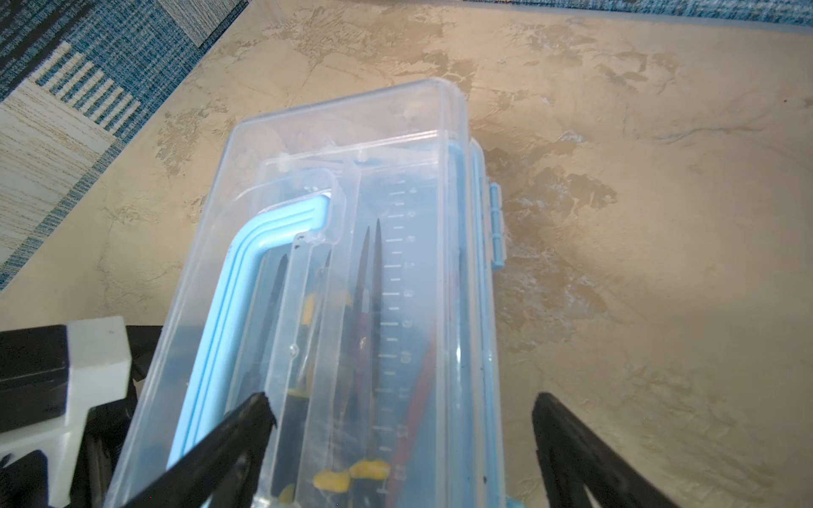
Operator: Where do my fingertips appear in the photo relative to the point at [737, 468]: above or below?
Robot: The fingertips appear above the point at [737, 468] in the photo.
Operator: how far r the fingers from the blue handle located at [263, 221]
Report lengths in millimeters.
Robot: Estimated at 105 mm.
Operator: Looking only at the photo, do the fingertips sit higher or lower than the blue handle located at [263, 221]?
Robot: In the photo, the fingertips appear lower than the blue handle located at [263, 221].
